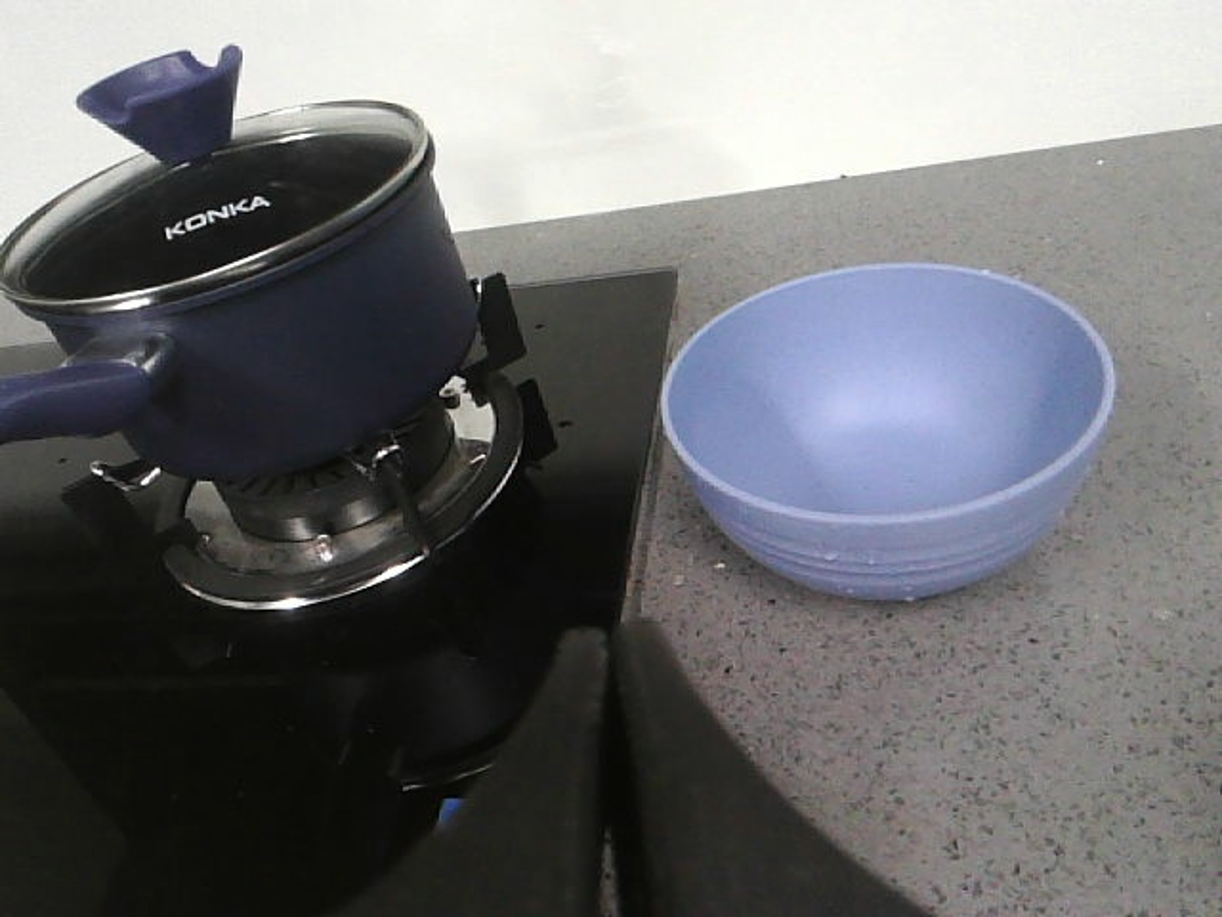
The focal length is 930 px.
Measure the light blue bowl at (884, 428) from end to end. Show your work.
Real span: about 13.6 cm
Edge pixels: (667, 431), (1102, 431)
Span in pixels = 1102 - 667 = 435 px
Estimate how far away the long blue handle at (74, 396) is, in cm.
28.8
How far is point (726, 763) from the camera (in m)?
0.081
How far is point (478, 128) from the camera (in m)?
0.625
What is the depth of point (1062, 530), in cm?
34.9
